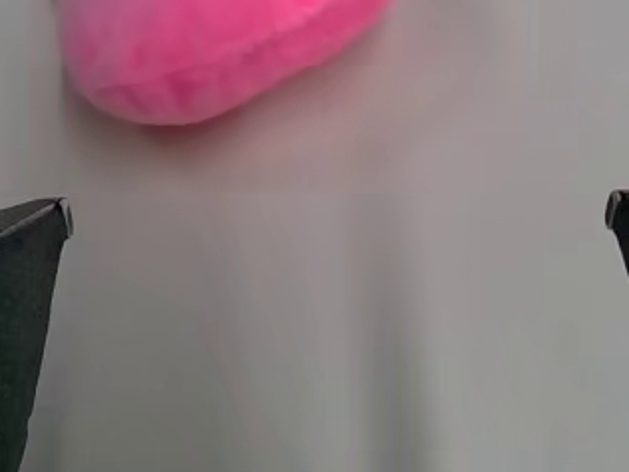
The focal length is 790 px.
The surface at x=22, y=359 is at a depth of 3 in.
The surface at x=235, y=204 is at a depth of 8 in.
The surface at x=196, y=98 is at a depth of 7 in.
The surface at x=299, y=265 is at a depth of 8 in.
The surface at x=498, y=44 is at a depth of 9 in.
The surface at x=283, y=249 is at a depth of 8 in.
